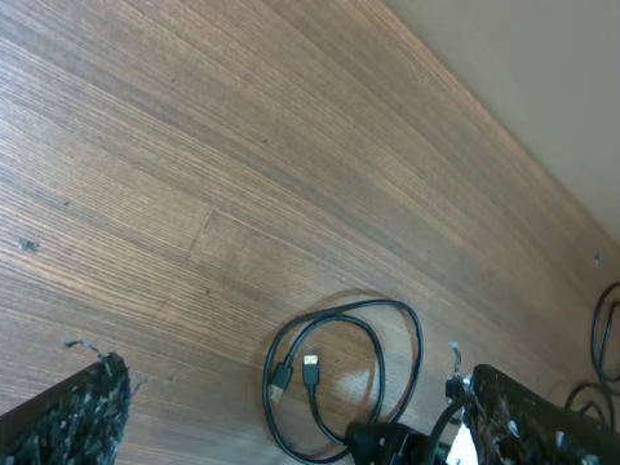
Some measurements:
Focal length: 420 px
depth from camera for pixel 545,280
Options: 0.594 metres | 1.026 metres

0.594 metres

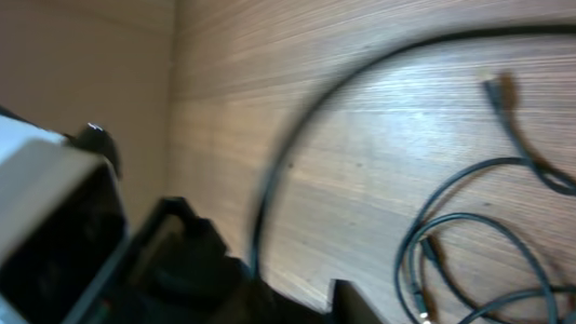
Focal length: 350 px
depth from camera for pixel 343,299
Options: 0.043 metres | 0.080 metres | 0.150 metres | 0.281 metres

0.080 metres

